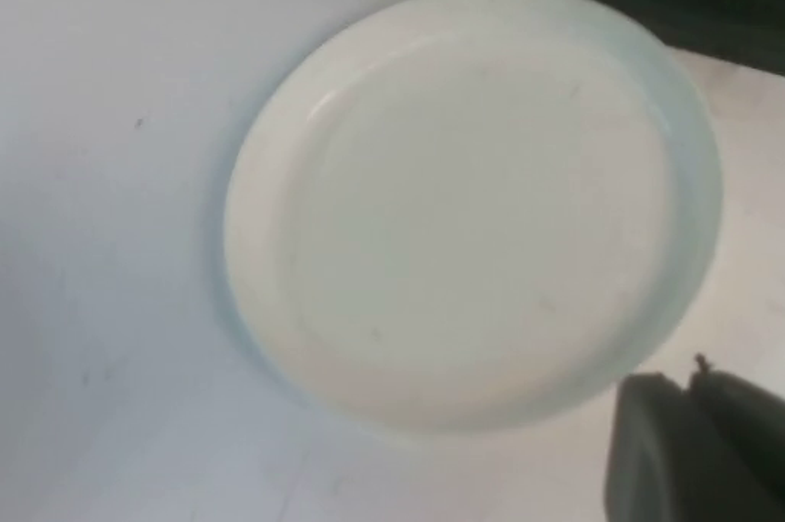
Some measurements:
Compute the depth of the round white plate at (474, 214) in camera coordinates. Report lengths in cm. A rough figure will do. 36 centimeters.
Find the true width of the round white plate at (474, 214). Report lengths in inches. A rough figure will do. 8 inches.
